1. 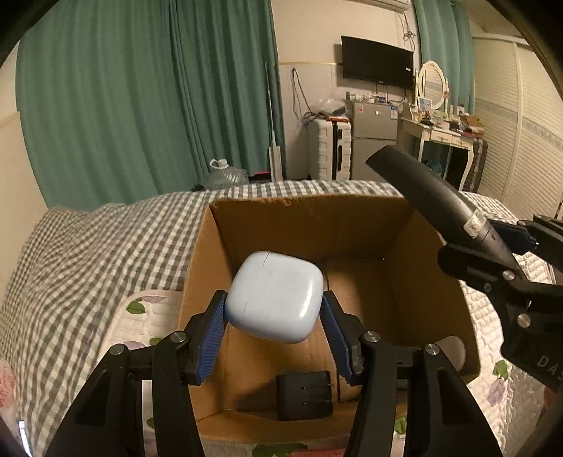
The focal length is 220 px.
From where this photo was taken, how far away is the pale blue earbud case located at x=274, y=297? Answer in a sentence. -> I'd estimate 10.2 centimetres.
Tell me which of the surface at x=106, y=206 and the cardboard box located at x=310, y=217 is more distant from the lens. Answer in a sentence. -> The surface at x=106, y=206 lies farther out.
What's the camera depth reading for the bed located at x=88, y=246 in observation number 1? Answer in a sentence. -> Its depth is about 32.6 centimetres.
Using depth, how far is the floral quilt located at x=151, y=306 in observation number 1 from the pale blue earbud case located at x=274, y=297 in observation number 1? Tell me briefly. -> Somewhere around 20.4 centimetres.
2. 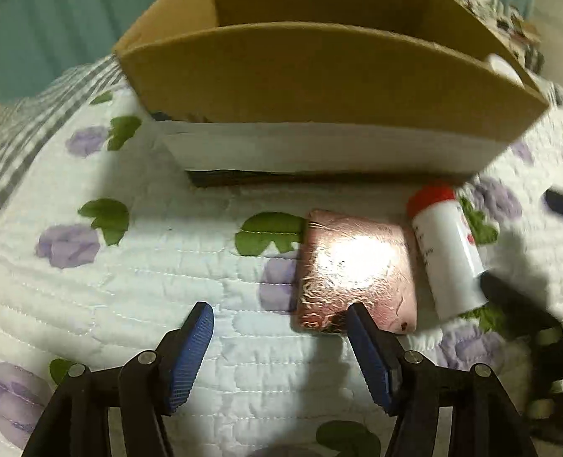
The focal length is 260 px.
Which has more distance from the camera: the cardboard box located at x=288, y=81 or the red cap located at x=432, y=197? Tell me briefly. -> Probably the red cap.
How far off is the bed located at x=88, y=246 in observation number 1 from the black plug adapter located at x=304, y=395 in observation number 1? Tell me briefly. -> Straight line: 46.2 centimetres.
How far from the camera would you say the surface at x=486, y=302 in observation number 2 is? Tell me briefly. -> Close to 9.5 centimetres.
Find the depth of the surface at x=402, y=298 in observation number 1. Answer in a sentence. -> I'd estimate 21.8 centimetres.
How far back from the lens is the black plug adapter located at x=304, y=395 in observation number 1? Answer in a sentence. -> I'd estimate 13.2 centimetres.
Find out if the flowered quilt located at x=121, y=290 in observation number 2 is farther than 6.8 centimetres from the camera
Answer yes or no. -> yes
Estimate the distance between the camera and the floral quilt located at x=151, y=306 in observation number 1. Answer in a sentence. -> It's 22.8 centimetres away.
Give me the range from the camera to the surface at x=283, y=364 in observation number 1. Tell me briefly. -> Around 19.5 centimetres.
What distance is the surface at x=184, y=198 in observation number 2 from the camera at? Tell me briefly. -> About 15.2 centimetres.
